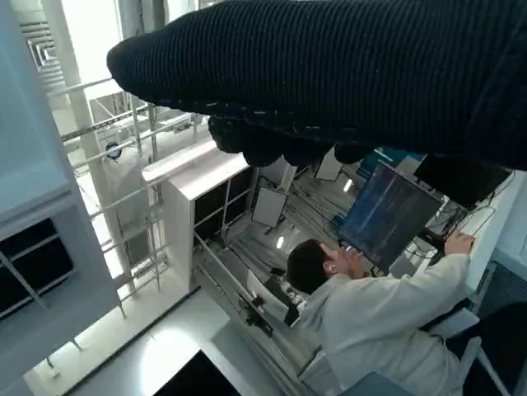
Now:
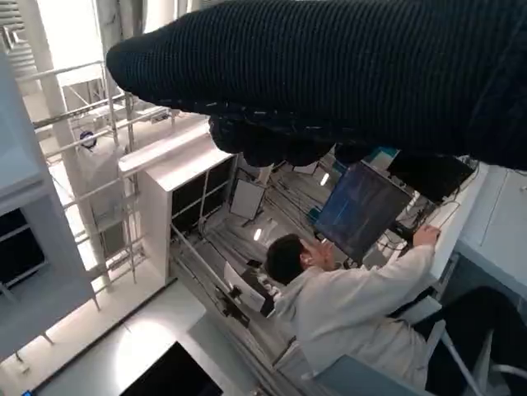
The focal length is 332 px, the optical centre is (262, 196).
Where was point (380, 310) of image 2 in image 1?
[412, 322]
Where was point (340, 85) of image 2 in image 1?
on the gripper
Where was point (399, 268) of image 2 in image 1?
[432, 277]
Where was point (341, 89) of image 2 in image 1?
on the gripper
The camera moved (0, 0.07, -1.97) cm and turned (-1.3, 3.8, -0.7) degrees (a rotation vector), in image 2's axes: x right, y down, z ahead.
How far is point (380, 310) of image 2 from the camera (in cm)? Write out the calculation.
Same point in image 1: (412, 322)
Lens distortion: small
With the camera's turn undone = (412, 322) rotated by (1.3, -3.8, 0.7) degrees = (384, 312)
Disparity in x = 384 - 380 = 4 px, too small to triangulate
Depth ≈ 97.2 cm
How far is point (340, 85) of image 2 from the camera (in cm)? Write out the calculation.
Same point in image 1: it moves with the camera, so can't triangulate
Depth ≈ 6.0 cm
